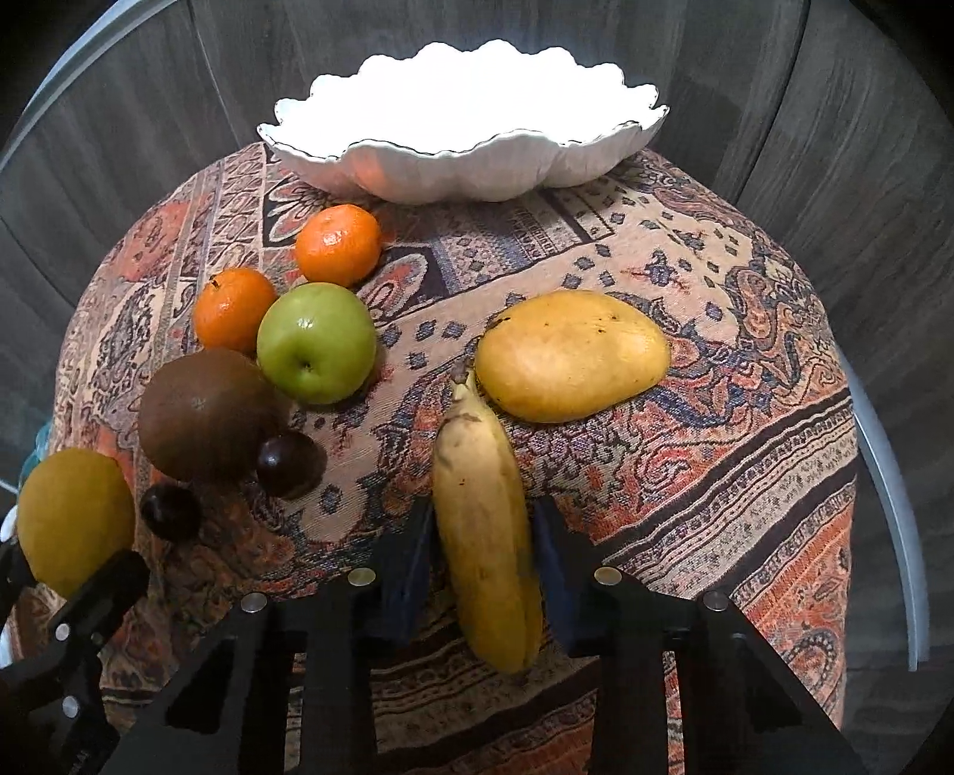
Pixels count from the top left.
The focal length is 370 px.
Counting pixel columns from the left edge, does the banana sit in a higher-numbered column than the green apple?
Yes.
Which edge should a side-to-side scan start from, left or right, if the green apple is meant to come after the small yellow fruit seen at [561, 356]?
Right.
